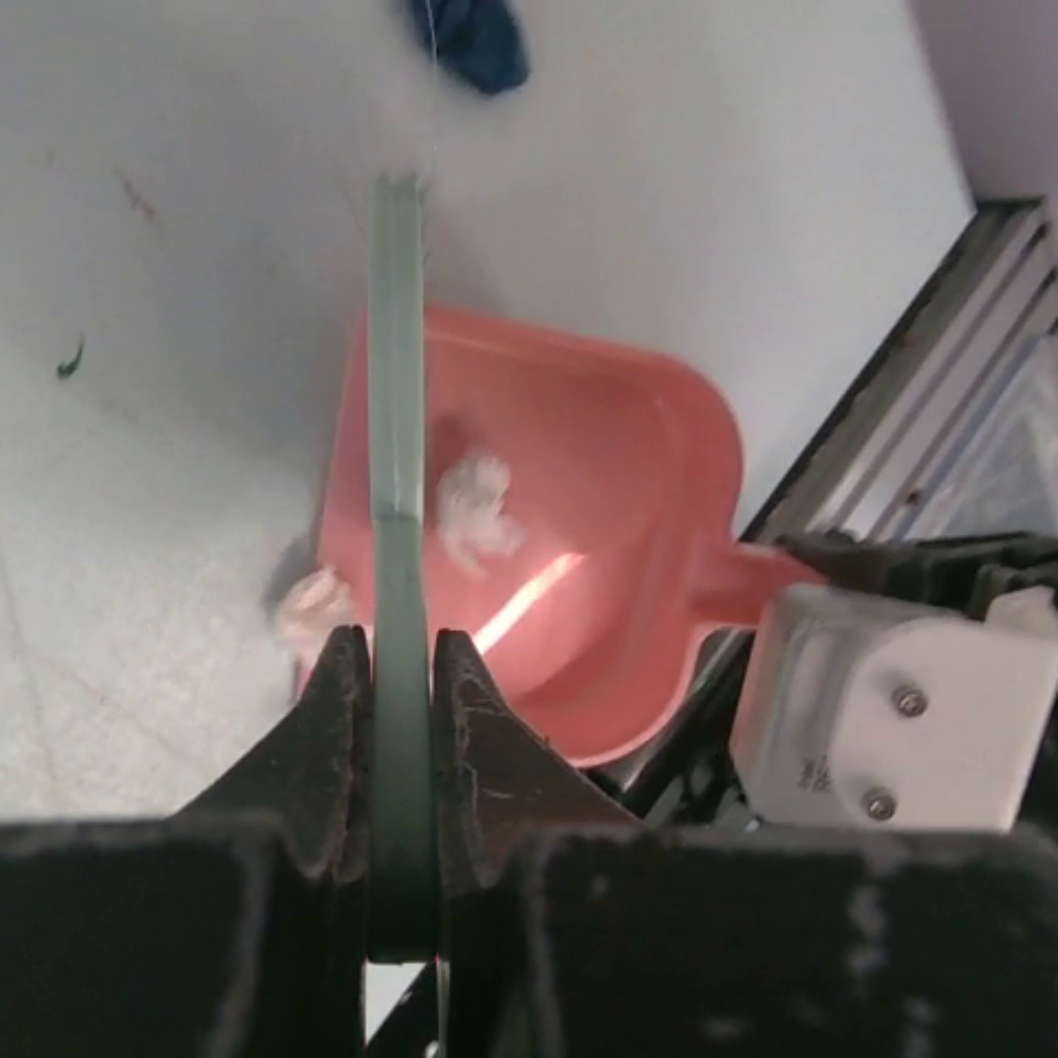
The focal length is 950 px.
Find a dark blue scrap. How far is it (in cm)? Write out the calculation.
Location: (481, 65)
Edges: (424, 48), (523, 48)
Size in the image = 523 - 424 = 99 px
True size ~ 3.2 cm
Depth = focal length * true size / size in the image = 950 * 3.2 / 99 = 30.7 cm
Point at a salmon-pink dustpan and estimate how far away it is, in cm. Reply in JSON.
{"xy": [587, 611], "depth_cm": 33.1}
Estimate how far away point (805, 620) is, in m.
0.170
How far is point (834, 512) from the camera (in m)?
0.450
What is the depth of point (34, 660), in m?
0.262
